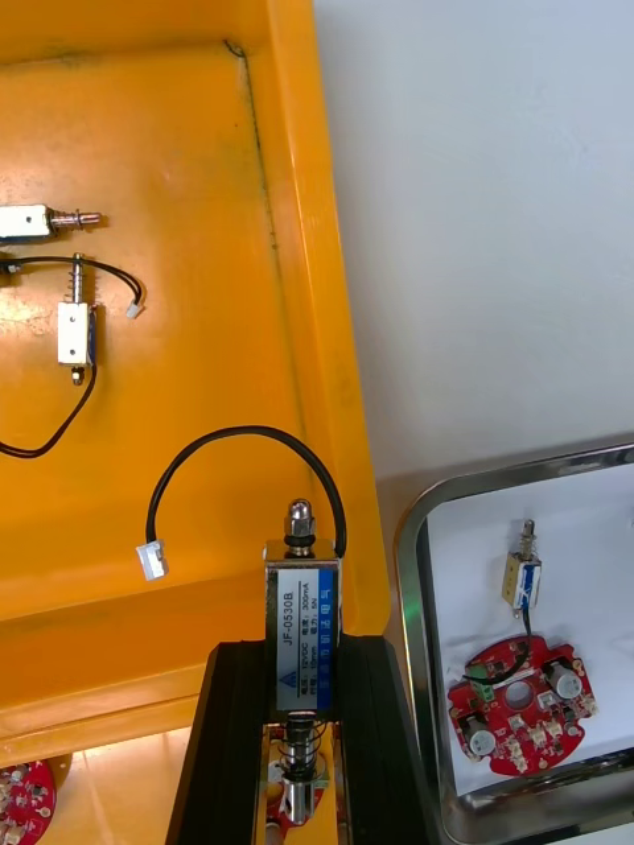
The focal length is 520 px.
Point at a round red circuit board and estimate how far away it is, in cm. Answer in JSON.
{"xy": [522, 722], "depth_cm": 32.6}
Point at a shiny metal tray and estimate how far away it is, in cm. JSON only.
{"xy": [562, 802], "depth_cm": 33.5}
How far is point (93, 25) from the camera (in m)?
0.217
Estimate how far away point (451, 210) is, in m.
0.272
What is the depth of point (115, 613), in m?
0.279
